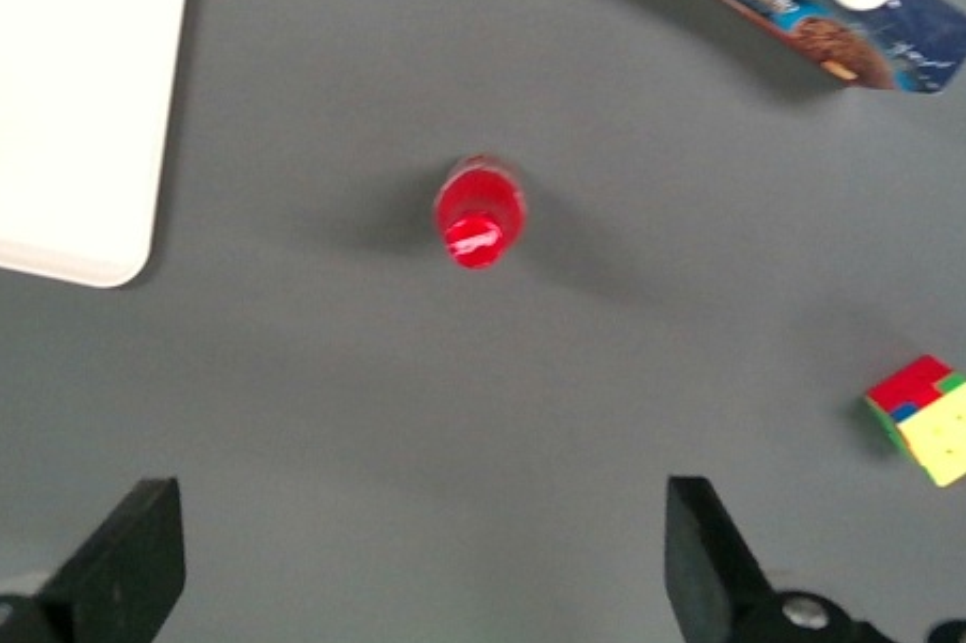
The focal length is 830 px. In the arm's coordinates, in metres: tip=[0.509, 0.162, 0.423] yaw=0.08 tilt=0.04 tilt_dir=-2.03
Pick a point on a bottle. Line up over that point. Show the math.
Bottle: at (479, 208)
Spot straight below the gripper: (460, 237)
Gap right in the picture ≈ 0.010 m
Gap up in the picture ≈ 0.010 m
Picture right, in the arm's axes = (cos(yaw), sin(yaw)) = (cos(0.08), sin(0.08)) = (0.997, 0.080)
Picture up, in the arm's axes = (-sin(yaw), cos(yaw)) = (-0.080, 0.997)
Move = gap right * picture right + gap up * picture up = 0.010 * (0.997, 0.080) + 0.010 * (-0.080, 0.997) = (0.009, 0.011) m
New position = tip + move = (0.509, 0.162) + (0.009, 0.011) = (0.518, 0.173) m
Distance to move = sqrt(0.009^2 + 0.011^2) = 0.014 m
Lined up before the move (within 0.02 m)? 0.014 < 0.02, so yes
